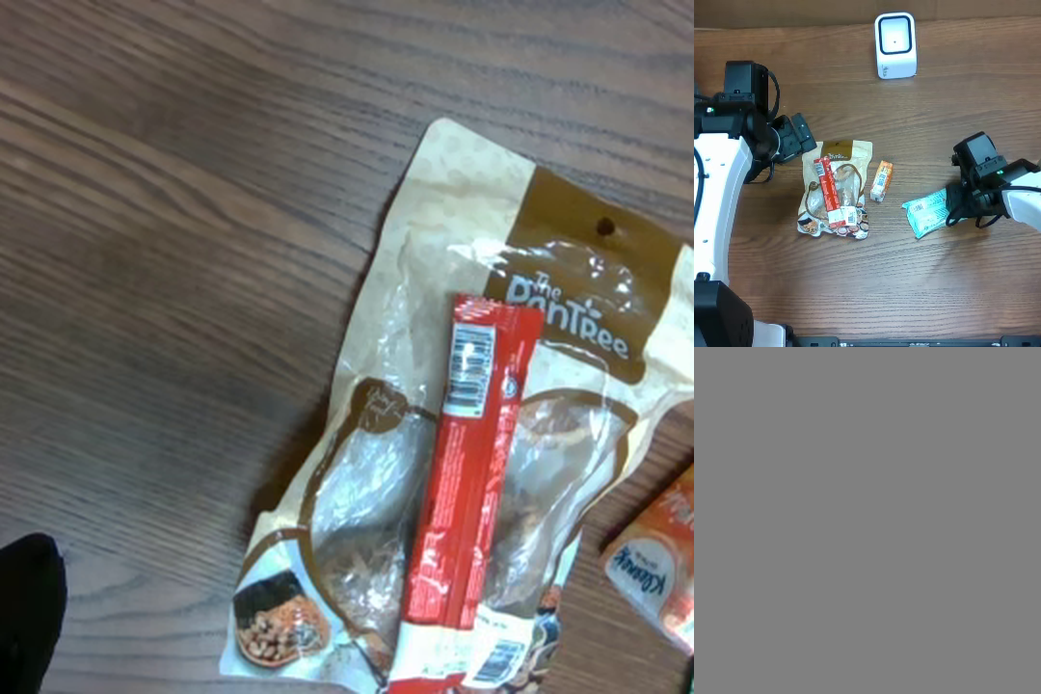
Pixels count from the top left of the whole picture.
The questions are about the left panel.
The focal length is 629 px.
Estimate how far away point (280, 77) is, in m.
0.225
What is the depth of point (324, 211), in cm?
23.7
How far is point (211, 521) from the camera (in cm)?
25.7
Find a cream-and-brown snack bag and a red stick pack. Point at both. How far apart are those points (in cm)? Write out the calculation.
Cream-and-brown snack bag: pixel (536, 386), depth ≈ 23.3 cm
Red stick pack: pixel (468, 462), depth ≈ 22.7 cm
Gap in the image plane ≈ 3.8 cm
Depth gap = 23.3 − 22.7 = 0.6 cm
Distance = √(gap in the image plane² + depth gap²) = √(3.8² + 0.6²) = 3.8 cm
